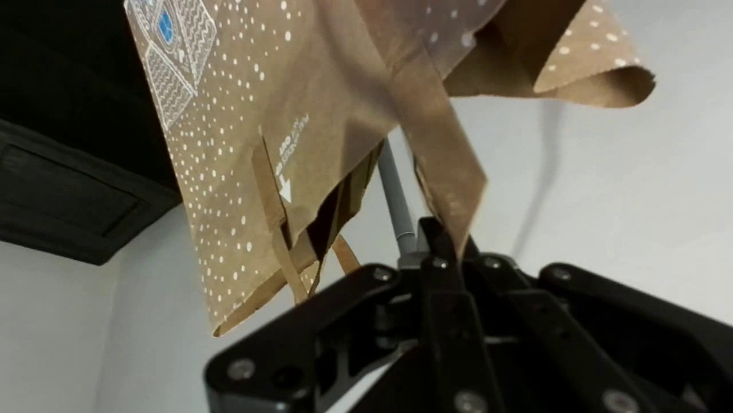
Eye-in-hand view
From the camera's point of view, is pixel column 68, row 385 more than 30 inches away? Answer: Yes.
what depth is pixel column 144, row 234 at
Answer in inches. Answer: 53.1 inches.
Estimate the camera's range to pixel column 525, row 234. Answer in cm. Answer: 62.4 centimeters.
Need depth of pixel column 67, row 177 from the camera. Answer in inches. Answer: 42.2 inches.
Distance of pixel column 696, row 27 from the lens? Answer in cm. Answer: 56.5 centimeters.
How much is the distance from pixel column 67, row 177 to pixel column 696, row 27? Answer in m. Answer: 1.319 meters.
